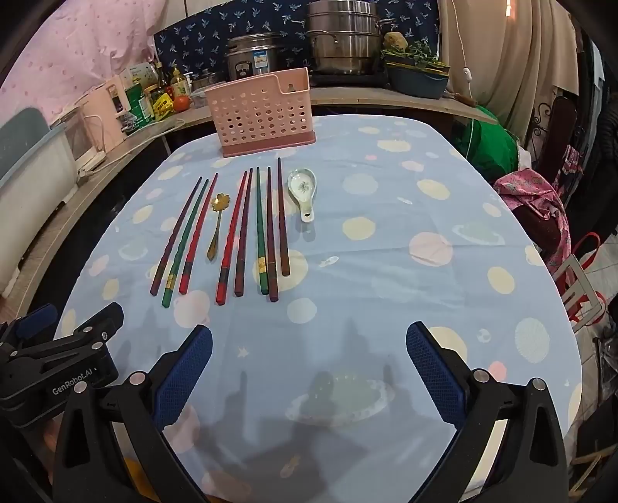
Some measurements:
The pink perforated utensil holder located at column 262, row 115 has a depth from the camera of 35.9 cm.
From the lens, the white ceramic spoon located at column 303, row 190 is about 29.8 cm away.
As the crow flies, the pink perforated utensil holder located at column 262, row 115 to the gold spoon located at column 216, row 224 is 22.4 cm.
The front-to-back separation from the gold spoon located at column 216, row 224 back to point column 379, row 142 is 10.8 cm.
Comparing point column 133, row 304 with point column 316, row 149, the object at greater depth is point column 316, row 149.
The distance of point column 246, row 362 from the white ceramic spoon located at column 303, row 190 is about 21.5 cm.
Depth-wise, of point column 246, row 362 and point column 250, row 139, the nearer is point column 246, row 362.
